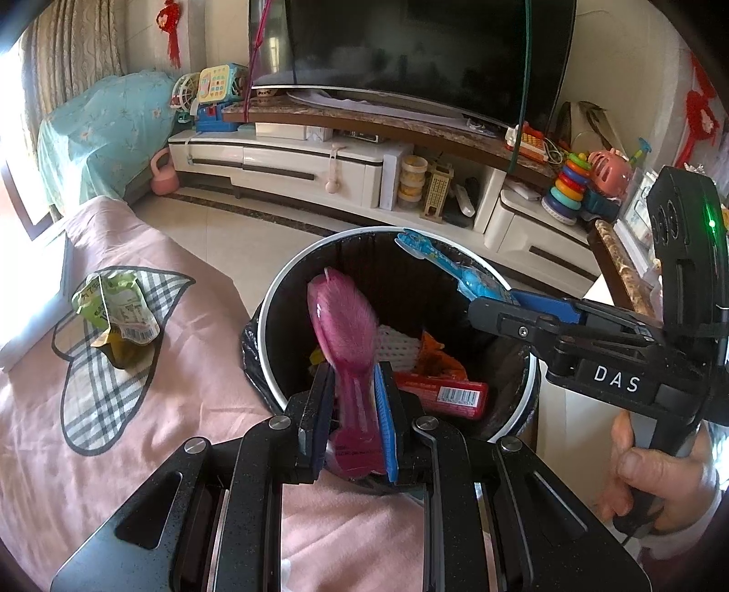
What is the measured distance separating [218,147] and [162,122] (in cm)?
47.0

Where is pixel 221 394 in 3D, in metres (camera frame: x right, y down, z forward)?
(-0.084, 0.061, 0.162)

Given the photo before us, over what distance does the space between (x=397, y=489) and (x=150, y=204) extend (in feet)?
5.508

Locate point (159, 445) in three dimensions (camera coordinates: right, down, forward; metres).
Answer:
(-0.129, 0.098, 0.138)

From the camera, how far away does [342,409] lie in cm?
10.6

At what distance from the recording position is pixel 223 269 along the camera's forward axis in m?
0.927

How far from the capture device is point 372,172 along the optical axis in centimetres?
87.3

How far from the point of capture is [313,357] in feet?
0.828

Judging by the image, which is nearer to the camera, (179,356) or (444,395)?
(179,356)

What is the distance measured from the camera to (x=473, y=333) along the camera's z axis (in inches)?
9.70

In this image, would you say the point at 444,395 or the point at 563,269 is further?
the point at 563,269

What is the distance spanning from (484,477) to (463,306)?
207 millimetres

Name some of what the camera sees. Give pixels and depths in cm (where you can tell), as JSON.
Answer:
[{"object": "pink sofa cover", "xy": [91, 455]}, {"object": "TV stand", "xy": [318, 159], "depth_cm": 91.1}, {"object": "red packet", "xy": [439, 396], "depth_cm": 21.1}, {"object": "pink spoon-shaped wrapper", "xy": [344, 332], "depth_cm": 11.5}, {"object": "green snack wrapper", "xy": [116, 313], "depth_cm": 16.8}]

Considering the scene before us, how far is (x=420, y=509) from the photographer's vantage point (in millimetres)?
132

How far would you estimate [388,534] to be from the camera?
0.116 m

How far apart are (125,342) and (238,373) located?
97 millimetres

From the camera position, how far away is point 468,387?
0.204m

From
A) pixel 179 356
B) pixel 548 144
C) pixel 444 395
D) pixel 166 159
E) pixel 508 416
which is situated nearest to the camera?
pixel 508 416
